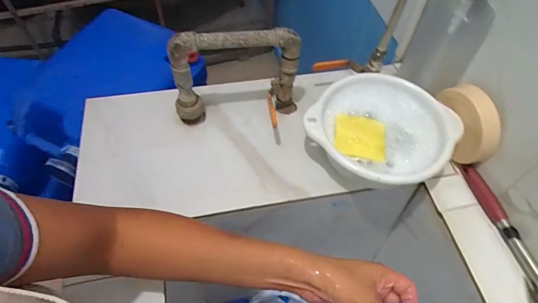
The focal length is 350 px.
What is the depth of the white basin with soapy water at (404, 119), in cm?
55.7
